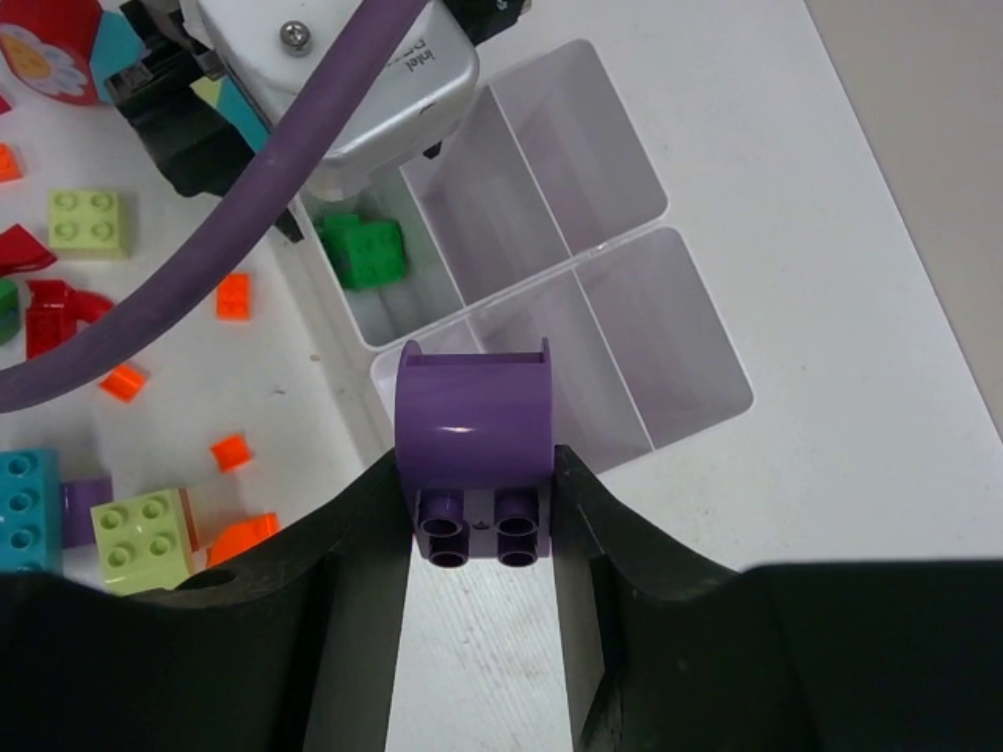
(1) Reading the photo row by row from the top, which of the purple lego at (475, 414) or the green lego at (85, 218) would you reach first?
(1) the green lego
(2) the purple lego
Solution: (1) the green lego
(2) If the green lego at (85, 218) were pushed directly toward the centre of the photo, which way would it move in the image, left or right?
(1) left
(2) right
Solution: (2) right
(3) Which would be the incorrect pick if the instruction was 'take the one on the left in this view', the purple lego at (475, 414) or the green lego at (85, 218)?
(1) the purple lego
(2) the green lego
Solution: (1) the purple lego
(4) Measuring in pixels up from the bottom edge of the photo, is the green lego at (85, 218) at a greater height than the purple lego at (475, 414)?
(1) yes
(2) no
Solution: (1) yes
